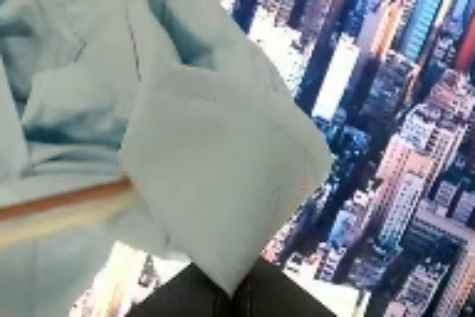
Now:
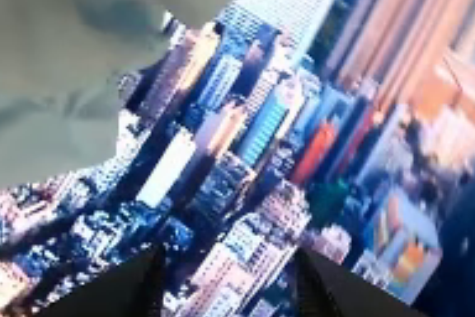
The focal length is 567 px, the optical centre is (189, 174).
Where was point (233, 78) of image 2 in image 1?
out of view
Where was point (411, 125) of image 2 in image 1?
out of view
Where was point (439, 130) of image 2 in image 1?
out of view
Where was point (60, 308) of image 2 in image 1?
on the gripper
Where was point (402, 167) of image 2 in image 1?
out of view
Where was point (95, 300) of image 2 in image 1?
on the gripper
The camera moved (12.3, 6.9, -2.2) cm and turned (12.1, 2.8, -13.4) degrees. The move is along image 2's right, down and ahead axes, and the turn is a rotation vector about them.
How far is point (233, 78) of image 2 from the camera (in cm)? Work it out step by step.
In image 1: out of view, so can't triangulate
Depth ~ 53.1 cm
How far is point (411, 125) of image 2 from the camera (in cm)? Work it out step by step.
In image 1: out of view, so can't triangulate
Depth ~ 57.7 cm
